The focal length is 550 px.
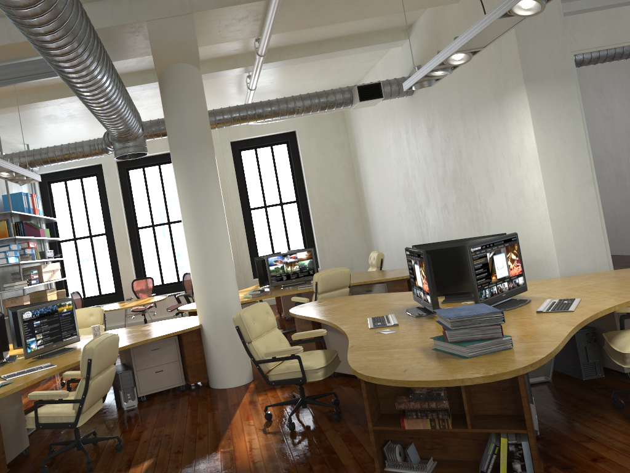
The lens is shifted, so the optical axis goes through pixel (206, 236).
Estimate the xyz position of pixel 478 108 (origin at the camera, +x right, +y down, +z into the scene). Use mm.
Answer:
(3452, -1615, 6901)

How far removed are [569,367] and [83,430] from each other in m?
4.49

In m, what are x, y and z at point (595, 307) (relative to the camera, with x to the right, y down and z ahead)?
(2.72, 0.50, 3.81)

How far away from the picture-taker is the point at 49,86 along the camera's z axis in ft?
27.6

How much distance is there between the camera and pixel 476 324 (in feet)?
10.4

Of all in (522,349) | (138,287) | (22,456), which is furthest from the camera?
(138,287)

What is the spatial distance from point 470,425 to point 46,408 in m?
3.17

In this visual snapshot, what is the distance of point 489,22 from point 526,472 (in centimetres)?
308

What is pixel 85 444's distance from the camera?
15.3ft

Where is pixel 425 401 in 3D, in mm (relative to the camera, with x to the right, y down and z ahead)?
(1251, 938, 3111)

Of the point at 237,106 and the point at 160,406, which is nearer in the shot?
the point at 160,406

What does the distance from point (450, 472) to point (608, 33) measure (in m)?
5.36

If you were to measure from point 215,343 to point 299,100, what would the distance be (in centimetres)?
446

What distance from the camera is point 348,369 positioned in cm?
561

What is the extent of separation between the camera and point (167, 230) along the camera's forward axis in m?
19.6

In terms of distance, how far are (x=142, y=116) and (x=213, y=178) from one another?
17.6 feet

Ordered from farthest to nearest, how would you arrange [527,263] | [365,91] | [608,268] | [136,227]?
[136,227] → [365,91] → [527,263] → [608,268]

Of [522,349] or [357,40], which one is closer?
[522,349]

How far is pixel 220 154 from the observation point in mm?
12590

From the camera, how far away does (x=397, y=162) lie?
996 cm

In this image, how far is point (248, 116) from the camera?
873 cm

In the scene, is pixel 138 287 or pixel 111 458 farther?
pixel 138 287

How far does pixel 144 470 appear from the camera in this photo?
13.8 ft
